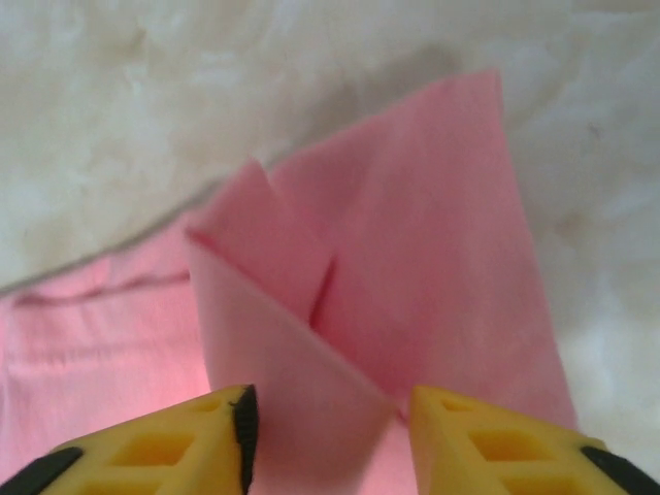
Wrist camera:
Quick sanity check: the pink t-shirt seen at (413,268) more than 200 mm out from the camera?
No.

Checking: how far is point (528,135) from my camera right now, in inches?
5.2 in.

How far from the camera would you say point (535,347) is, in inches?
5.0 in.

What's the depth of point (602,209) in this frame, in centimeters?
13.0 cm.

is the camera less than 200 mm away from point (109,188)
Yes.

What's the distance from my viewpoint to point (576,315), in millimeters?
133 mm.

